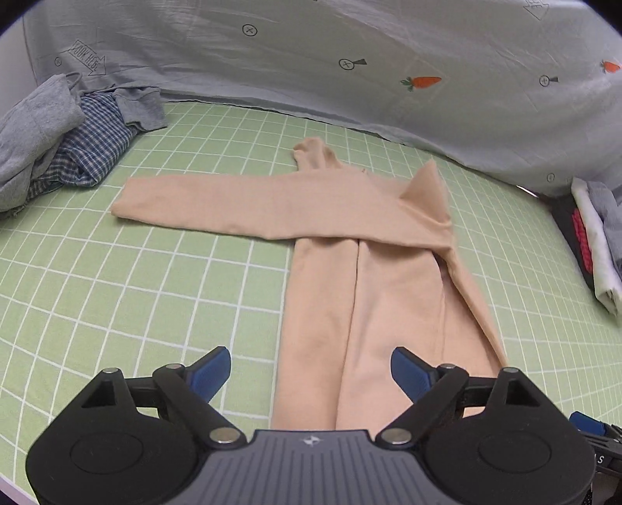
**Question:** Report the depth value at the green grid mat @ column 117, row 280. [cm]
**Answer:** 23.6

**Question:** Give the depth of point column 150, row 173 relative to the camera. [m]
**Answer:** 0.327

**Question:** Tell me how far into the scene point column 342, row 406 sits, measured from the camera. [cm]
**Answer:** 19.8

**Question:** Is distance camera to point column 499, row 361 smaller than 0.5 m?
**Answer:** yes

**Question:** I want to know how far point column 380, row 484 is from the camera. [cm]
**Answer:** 4.5

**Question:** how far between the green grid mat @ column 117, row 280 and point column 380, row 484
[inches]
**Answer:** 11.0

